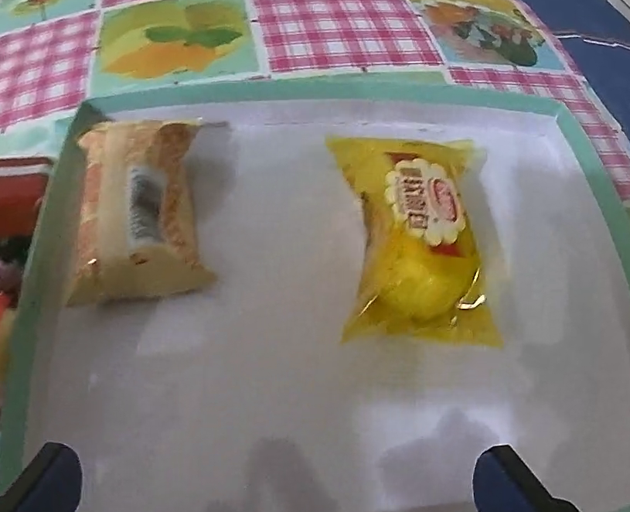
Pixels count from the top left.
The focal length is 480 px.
Prompt: Find the depth of the shallow white green-rimmed tray at pixel x=567, y=278. (in cm) Number only.
Response: 22.7

Prompt: depth of the tan wafer pack at pixel x=141, y=212
(in cm) Number only.
Response: 19.2

Prompt: Distance from the tan wafer pack at pixel x=141, y=212 to the spot at x=18, y=424? (in cm) Number only.
Response: 10.3

Prompt: Roughly how far is the shallow white green-rimmed tray at pixel x=567, y=278 from the spot at x=553, y=114 in the actual scene? (in cm) Number only.
Response: 11.1

Prompt: In this picture, how far from the camera is the spot at x=553, y=114? (in cm) Number only.
Response: 26.8

